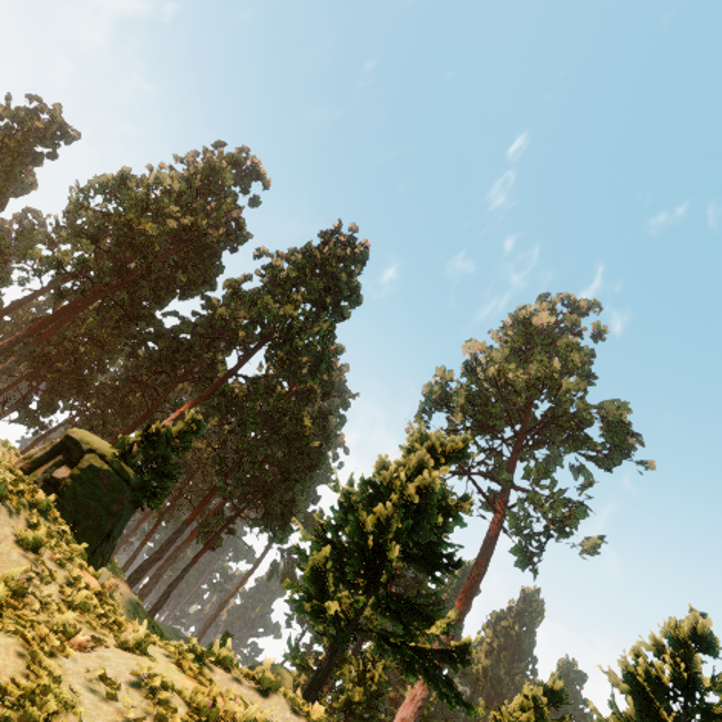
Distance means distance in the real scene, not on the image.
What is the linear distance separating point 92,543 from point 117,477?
2167 millimetres

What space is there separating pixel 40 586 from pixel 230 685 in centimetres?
425

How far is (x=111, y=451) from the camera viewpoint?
1786 centimetres

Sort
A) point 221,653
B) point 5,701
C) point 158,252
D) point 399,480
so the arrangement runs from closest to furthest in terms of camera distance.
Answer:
point 5,701 → point 221,653 → point 399,480 → point 158,252

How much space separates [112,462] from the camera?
658 inches

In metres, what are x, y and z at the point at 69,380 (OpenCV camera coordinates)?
(-29.56, 1.94, 47.68)

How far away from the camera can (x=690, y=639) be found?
1295cm

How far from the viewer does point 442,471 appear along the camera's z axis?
1632 centimetres

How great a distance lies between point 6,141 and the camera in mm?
45019

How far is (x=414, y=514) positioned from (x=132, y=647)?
9034 millimetres

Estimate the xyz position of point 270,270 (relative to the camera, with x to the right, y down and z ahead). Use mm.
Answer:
(-6942, -6985, 36415)

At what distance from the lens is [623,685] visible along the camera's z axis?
12224mm

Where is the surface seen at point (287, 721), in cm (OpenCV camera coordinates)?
(-147, 687, 1008)

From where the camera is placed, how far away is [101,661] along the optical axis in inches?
304

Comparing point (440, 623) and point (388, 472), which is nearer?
point (440, 623)

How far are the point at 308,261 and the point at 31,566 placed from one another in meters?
32.1

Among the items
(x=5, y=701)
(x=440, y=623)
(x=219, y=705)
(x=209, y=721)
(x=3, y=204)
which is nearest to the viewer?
(x=5, y=701)

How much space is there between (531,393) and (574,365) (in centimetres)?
918

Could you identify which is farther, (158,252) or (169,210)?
(158,252)

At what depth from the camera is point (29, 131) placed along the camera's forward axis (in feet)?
159

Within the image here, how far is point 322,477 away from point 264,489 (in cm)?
3340

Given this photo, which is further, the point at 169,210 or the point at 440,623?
the point at 169,210

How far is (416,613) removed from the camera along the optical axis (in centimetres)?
1640
